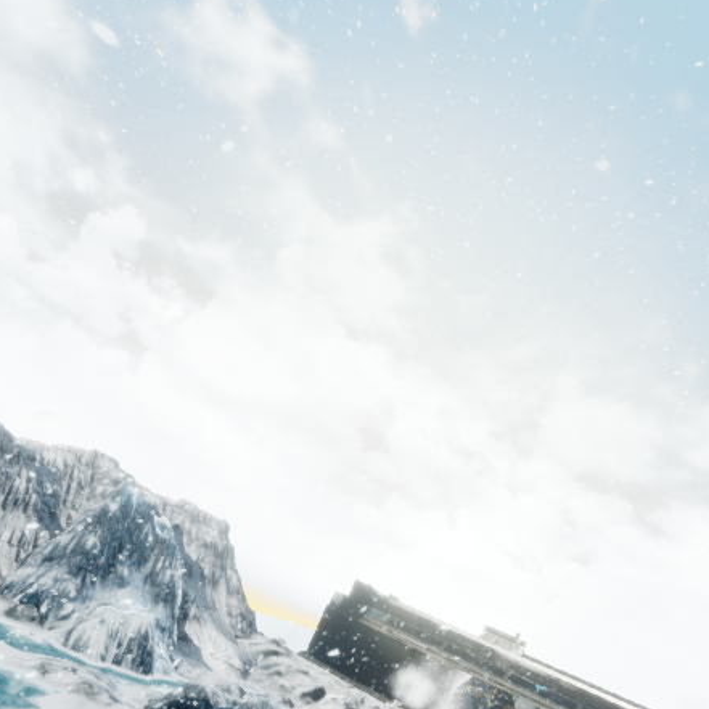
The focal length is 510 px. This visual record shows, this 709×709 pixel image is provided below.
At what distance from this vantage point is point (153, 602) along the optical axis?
71.3ft

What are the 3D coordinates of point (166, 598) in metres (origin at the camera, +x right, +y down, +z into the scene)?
(-7.89, 10.71, 22.22)

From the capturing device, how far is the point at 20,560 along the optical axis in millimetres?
20543

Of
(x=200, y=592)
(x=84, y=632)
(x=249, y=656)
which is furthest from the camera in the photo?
(x=200, y=592)

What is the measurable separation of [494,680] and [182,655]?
1487 centimetres

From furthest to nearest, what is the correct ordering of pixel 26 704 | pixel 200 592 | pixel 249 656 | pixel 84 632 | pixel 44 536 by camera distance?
pixel 200 592
pixel 249 656
pixel 44 536
pixel 84 632
pixel 26 704

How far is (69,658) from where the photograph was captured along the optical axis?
634 inches

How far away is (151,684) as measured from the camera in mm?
16915

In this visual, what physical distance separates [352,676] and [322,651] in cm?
234

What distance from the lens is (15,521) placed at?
70.4ft

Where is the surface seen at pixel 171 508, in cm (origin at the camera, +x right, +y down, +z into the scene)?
(-991, 888, 2909)

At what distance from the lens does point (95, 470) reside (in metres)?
27.3

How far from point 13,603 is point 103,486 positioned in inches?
358

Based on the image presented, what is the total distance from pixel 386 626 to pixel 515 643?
8176 millimetres

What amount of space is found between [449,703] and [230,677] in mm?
10749

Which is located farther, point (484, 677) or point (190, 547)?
point (190, 547)

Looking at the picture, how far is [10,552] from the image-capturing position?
20.5 metres

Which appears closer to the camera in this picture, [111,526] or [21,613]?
[21,613]

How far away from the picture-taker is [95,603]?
768 inches

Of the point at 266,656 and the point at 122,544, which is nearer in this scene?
the point at 122,544

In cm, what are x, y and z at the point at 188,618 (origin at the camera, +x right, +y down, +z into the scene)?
(-730, 1215, 2324)

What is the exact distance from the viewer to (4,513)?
838 inches

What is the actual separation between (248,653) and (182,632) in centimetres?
416
